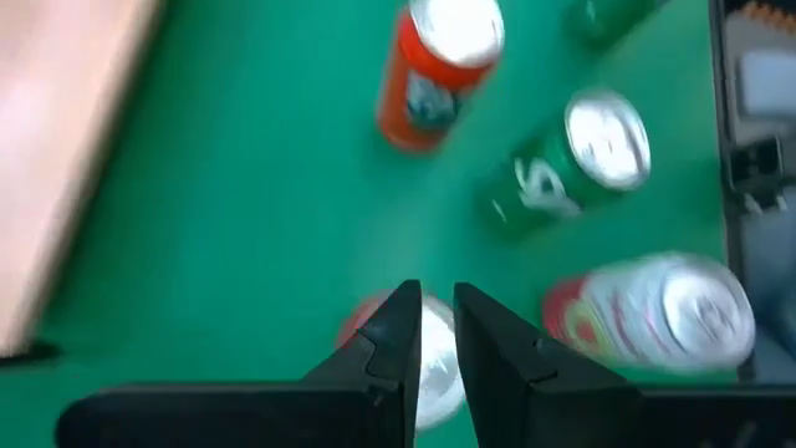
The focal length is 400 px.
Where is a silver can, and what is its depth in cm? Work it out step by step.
Pixel: (656, 311)
Edge pixels: (648, 256), (648, 366)
Size in pixels = 366 - 256 = 110 px
True size ~ 6.2 cm
Distance from the camera = focal length * true size / size in pixels = 400 * 6.2 / 110 = 22.5 cm
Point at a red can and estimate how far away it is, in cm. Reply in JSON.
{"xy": [449, 36], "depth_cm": 22.4}
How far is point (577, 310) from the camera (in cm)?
26.9
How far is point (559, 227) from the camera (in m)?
0.346
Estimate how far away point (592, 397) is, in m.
0.044
